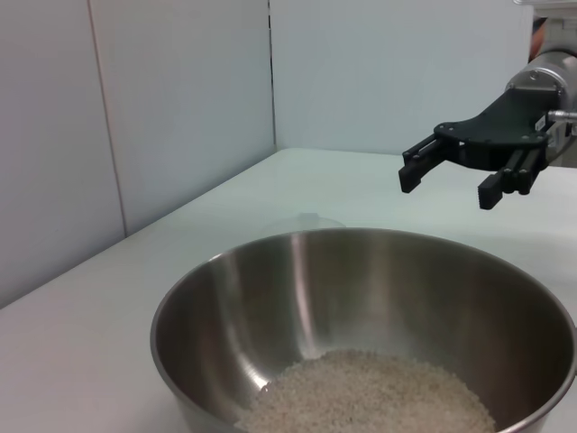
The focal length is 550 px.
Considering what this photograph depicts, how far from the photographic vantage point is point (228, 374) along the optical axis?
0.356 m

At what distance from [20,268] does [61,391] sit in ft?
0.604

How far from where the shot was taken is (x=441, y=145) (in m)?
0.424

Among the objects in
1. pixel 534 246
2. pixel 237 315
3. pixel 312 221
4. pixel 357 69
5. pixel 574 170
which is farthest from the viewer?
pixel 357 69

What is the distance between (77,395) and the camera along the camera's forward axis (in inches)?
15.19

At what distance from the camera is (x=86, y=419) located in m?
0.363

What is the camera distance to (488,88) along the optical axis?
819 mm

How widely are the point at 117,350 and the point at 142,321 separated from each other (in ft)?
0.137

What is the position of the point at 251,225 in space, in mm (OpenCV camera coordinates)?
(-37, 9, 651)

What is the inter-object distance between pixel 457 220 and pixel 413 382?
0.308 meters

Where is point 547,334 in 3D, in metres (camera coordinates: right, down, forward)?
(0.142, 0.062, 0.297)

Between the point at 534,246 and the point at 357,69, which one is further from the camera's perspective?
the point at 357,69

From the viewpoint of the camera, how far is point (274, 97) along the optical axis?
0.946m

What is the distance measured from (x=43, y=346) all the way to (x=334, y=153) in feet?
1.950

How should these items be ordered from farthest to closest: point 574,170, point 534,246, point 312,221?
point 574,170
point 312,221
point 534,246

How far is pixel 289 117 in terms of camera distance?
95.1 cm

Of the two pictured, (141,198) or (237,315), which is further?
(141,198)

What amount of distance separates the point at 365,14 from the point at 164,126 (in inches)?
14.59

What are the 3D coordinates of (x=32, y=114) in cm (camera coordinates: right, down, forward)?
(-23.2, -9.7, 51.5)

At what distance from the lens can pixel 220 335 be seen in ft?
1.171

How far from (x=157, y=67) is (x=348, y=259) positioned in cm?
38.7

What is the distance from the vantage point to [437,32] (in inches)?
32.09

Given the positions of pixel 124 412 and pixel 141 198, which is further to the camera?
pixel 141 198
